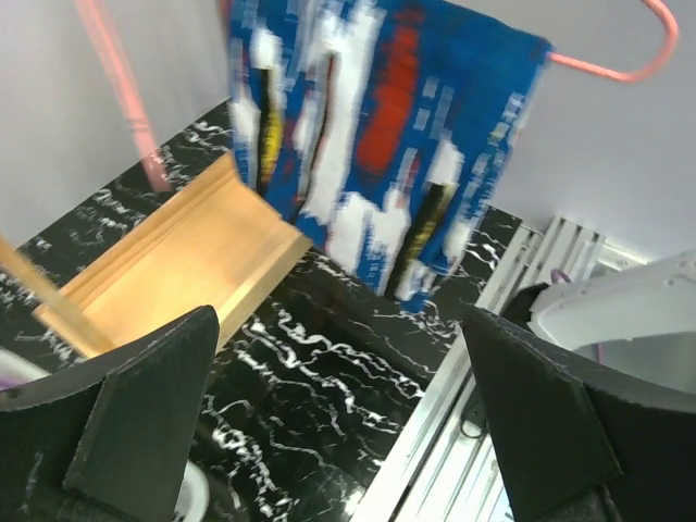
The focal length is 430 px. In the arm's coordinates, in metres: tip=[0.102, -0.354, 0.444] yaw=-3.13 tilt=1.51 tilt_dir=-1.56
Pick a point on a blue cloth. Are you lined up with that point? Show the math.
Blue cloth: pixel (381, 131)
Spot straight below the gripper: (347, 502)
Gap right in the image ≈ 0.023 m
Gap up in the image ≈ 0.183 m
Image right, in the arm's axes = (cos(yaw), sin(yaw)) = (cos(-3.13), sin(-3.13)) = (-1.000, -0.012)
Image up, in the arm's axes = (-sin(yaw), cos(yaw)) = (0.012, -1.000)
Move = gap right × image right + gap up × image up = 0.023 × (-1.000, -0.012) + 0.183 × (0.012, -1.000) = (-0.021, -0.183) m
Goal = tip + move = (0.102, -0.354) + (-0.021, -0.183) = (0.081, -0.537) m
Distance to move = √((-0.021)² + (-0.183)²) = 0.184 m
Lined up (within 0.02 m)? 0.184 ≥ 0.02, so no
